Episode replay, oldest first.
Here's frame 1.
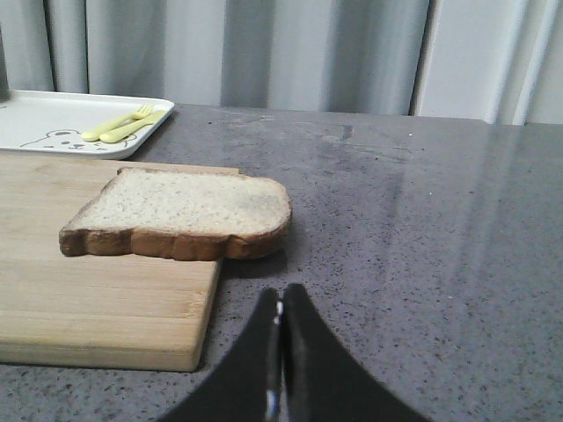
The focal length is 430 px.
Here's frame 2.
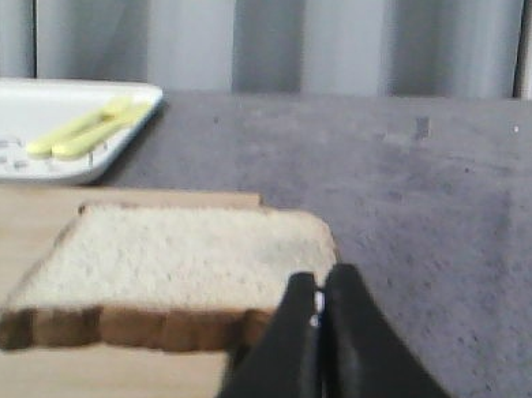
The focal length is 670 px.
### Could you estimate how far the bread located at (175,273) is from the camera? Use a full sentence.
The camera sees the bread located at (175,273) at a depth of 30.1 centimetres.

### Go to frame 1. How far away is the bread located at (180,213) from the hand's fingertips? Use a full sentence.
The Euclidean distance from the gripper fingertips to the bread located at (180,213) is 18.5 centimetres.

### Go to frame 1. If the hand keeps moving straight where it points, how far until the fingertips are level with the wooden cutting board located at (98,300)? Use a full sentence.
Along the gripper's pointing direction, the wooden cutting board located at (98,300) lies ahead of the fingertips by 9.7 centimetres.

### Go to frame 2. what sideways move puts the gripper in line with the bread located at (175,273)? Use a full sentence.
With respect to the gripper tips, the lateral displacement of the bread located at (175,273) is 6.8 centimetres to the left.

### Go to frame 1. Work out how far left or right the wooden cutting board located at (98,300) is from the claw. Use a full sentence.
The TCP must translate sideways to align with the wooden cutting board located at (98,300), by 9.9 centimetres to the left.

